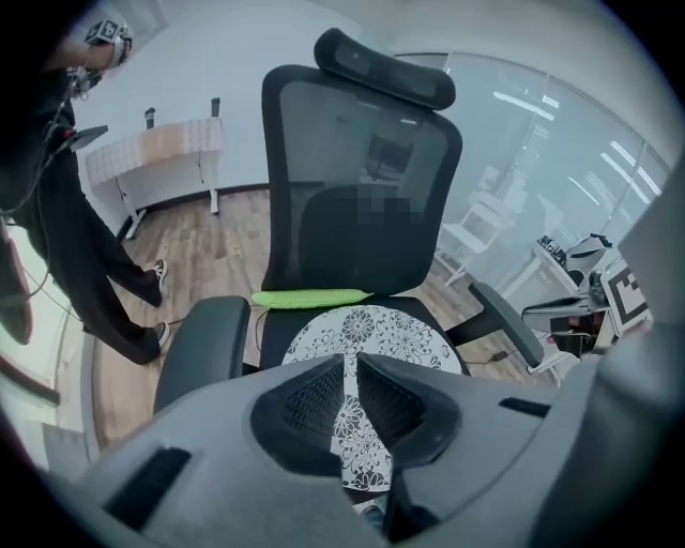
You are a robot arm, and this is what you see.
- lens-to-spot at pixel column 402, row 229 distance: 397 mm
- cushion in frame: yes
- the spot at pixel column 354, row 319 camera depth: 400 mm
